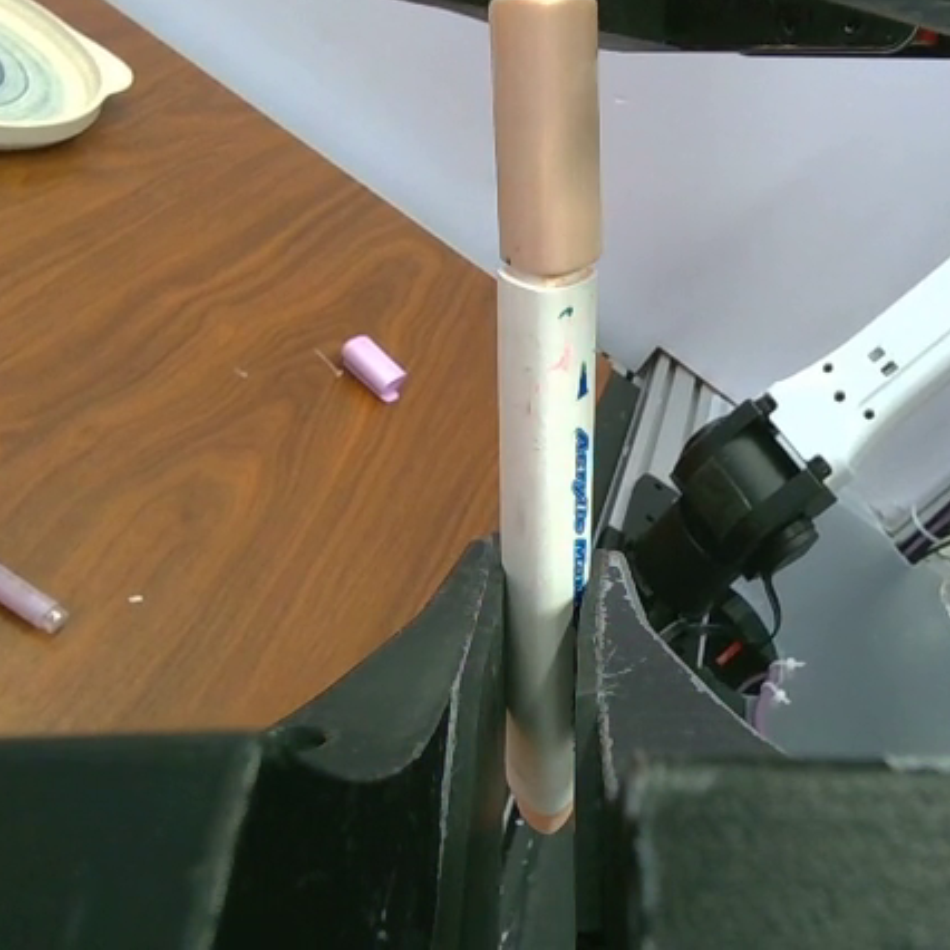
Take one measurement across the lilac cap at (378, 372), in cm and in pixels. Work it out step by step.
True size ≈ 4.4 cm
Edges: (346, 342), (398, 391)
Size in pixels = sqrt((398 - 346)^2 + (391 - 342)^2) = 71 px
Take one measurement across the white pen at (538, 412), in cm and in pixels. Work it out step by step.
True size ≈ 1.2 cm
Edges: (500, 413), (593, 411)
Size in pixels = sqrt((593 - 500)^2 + (413 - 411)^2) = 93 px
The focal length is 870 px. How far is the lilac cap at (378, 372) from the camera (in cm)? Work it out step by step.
Distance from the camera = focal length * true size / size in pixels = 870 * 4.4 / 71 = 53.9 cm
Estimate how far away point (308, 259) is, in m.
0.611
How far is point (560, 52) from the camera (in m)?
0.092
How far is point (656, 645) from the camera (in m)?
0.100
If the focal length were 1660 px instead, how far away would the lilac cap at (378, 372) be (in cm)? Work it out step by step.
Distance from the camera = focal length * true size / size in pixels = 1660 * 4.4 / 71 = 102.9 cm
